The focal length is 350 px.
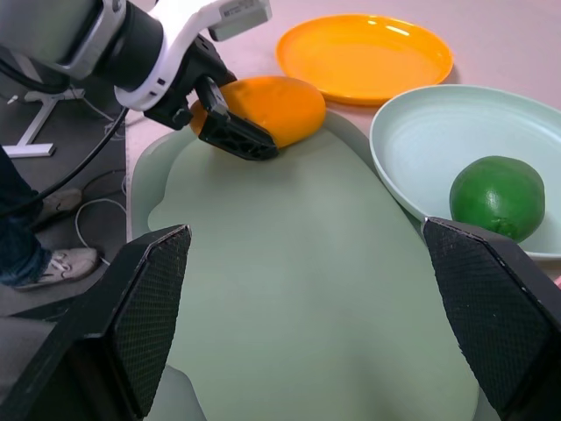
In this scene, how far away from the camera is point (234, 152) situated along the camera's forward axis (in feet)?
0.870

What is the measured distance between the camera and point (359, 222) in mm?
249

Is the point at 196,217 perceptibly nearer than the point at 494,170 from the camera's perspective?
No

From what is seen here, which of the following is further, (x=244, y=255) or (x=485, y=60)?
(x=485, y=60)

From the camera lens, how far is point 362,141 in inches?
11.75

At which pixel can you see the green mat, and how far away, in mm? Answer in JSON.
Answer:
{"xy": [298, 298], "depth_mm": 215}

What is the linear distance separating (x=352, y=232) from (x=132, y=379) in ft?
0.651

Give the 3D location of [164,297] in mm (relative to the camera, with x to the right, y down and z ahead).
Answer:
(-26, 20, 79)

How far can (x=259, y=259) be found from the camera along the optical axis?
236 millimetres

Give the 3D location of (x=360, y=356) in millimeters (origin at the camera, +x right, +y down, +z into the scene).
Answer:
(47, 81, 190)

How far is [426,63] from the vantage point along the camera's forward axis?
1.235 ft

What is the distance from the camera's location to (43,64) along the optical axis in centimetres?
18.8

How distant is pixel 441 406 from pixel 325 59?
14.23 inches

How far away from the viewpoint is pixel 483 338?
0.238 feet

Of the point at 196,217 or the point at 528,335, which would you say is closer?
the point at 528,335

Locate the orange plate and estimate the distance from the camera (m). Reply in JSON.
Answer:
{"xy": [365, 58], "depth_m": 0.401}

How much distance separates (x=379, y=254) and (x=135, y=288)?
19.2 centimetres

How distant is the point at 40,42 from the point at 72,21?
19 millimetres

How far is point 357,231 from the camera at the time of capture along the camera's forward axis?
0.244 meters
